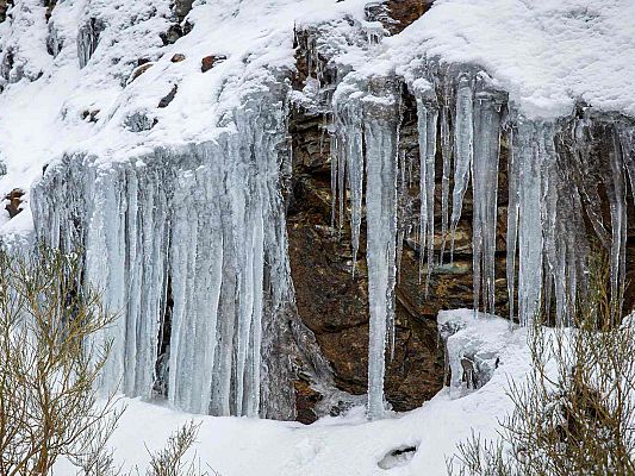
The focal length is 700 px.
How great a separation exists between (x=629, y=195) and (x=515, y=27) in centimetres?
248

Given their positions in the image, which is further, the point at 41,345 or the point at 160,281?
the point at 160,281

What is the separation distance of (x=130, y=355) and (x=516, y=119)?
6.20 metres

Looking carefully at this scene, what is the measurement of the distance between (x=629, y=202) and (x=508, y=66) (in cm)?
202

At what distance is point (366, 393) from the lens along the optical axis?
9.87 meters

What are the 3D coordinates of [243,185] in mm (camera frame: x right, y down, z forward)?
(-983, -706, 9348)

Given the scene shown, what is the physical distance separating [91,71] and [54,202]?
475 cm

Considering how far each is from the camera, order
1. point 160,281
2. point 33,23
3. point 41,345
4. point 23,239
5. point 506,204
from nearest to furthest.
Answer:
point 41,345 → point 506,204 → point 160,281 → point 23,239 → point 33,23

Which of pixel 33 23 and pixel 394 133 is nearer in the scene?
pixel 394 133

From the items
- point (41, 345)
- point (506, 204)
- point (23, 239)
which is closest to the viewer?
point (41, 345)

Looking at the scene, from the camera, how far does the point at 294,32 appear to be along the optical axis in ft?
30.8

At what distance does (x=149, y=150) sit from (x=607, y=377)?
268 inches

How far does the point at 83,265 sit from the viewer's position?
1107cm

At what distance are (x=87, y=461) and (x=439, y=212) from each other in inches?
192

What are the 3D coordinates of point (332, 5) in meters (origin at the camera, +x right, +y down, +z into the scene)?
(0.22, -3.26, 9.81)

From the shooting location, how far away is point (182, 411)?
31.9ft

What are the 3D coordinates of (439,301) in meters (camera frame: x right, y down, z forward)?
(1.55, 0.81, 8.94)

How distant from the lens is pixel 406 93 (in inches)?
333

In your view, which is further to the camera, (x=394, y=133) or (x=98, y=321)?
(x=394, y=133)

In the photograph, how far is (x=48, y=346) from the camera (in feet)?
21.6

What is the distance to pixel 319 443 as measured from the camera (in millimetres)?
8711

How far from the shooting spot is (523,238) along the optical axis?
7.74 metres

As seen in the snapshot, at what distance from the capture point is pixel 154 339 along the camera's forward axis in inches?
390
